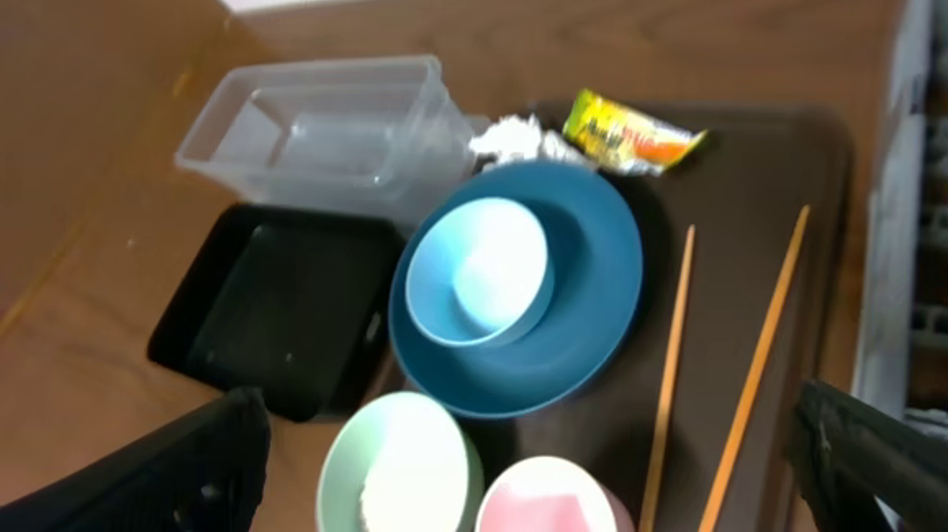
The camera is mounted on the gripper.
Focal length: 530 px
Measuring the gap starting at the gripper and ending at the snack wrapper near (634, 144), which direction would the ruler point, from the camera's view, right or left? Right
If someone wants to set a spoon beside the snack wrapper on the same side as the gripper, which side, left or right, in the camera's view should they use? Left
